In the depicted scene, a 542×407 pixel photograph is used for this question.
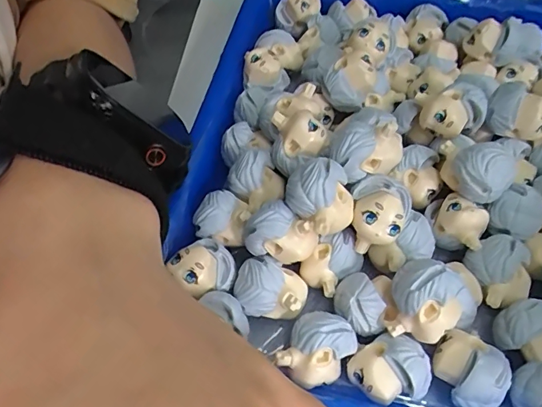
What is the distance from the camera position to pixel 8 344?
93 millimetres

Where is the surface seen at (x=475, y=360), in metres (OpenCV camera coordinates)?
(0.069, 0.054, 0.156)

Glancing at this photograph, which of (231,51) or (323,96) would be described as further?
(231,51)

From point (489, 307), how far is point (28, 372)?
16.7 cm

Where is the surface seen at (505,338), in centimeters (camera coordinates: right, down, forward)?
(8.6, 4.9, 16.8)

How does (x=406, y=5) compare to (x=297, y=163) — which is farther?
(x=406, y=5)

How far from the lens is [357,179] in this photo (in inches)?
7.02

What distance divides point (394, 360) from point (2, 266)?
0.123 meters

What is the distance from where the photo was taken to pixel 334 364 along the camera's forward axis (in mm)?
164

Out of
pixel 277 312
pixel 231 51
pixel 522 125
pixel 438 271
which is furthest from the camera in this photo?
pixel 231 51

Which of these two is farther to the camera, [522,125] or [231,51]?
[231,51]

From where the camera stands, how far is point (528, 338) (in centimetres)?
16.2

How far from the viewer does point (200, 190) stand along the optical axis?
0.205 m

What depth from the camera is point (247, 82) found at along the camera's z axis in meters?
0.237

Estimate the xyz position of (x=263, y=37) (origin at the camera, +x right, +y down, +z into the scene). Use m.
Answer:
(-0.004, -0.090, 0.249)

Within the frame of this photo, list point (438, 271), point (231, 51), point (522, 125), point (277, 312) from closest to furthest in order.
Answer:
1. point (438, 271)
2. point (277, 312)
3. point (522, 125)
4. point (231, 51)

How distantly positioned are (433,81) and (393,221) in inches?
3.65

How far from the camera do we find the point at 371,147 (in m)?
0.173

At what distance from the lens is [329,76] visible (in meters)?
0.211

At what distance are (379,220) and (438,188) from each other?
0.052 meters

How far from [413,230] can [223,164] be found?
90mm

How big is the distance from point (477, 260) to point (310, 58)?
12.8cm

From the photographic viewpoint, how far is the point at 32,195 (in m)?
0.117
